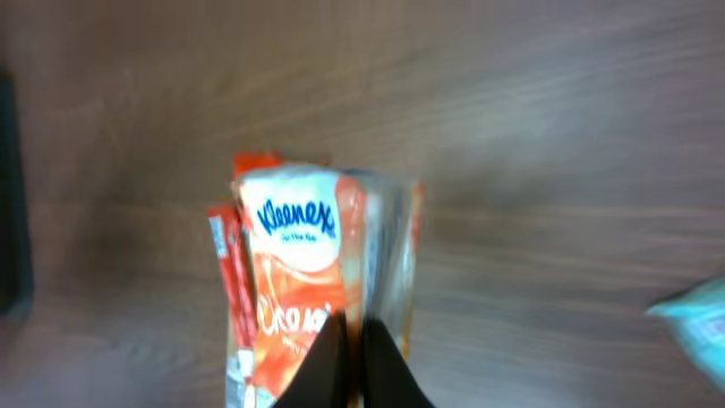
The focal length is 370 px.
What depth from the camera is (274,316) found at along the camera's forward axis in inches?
3.88

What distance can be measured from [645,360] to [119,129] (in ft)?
1.73

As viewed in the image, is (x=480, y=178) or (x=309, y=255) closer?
(x=309, y=255)

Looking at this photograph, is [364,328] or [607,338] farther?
[607,338]

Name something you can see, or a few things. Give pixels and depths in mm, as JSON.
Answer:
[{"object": "pack", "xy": [301, 261], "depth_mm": 92}]

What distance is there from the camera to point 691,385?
9.14 inches

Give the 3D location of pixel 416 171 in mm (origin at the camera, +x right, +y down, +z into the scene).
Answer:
(45, -24, 290)

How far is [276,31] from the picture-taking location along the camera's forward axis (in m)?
0.33

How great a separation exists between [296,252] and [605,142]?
240 mm

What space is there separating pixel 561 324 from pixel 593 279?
0.04 meters

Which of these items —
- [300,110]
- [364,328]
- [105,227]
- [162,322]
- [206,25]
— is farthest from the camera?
[105,227]

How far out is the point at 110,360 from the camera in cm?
44.1

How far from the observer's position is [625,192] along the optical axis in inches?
9.43

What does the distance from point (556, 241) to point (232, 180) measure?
0.28m

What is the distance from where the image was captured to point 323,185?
87mm

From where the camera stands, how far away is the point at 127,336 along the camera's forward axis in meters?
0.43

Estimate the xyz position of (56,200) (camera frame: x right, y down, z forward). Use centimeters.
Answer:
(-38.6, -0.3, 46.3)

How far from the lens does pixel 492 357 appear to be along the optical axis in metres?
0.28
